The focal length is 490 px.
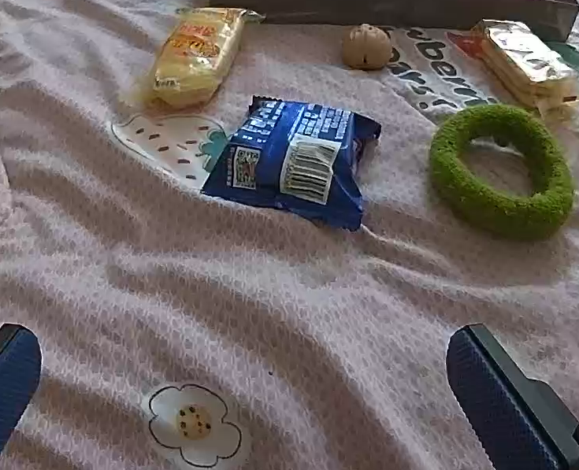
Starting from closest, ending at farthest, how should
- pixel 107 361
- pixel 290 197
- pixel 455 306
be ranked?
pixel 107 361 < pixel 455 306 < pixel 290 197

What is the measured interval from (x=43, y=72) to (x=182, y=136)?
106mm

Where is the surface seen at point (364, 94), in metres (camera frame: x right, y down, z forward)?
(0.044, -0.081, 0.273)

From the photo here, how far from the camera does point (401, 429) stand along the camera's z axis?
15.0cm

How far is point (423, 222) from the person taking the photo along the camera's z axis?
0.21m

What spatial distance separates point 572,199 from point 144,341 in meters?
0.19

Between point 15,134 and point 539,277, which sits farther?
point 15,134

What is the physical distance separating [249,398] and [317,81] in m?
0.19

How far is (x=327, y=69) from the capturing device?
291 millimetres

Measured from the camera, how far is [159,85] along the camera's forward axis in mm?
236

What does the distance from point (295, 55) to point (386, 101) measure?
0.07 metres

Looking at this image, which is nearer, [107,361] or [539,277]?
[107,361]

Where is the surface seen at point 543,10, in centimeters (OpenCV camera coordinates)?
(20.6, -17.0, 31.8)

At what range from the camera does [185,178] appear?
22.2cm

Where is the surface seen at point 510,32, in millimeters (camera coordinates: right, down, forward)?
(153, -133, 287)

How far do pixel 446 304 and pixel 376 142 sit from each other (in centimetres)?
10.1

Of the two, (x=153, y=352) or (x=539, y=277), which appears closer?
(x=153, y=352)

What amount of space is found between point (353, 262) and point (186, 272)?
2.63 inches

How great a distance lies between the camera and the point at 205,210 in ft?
0.67

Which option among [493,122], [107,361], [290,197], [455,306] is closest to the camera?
[107,361]

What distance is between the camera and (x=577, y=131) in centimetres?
25.7

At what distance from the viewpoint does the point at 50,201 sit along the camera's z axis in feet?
0.68

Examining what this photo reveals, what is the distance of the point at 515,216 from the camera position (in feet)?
0.63
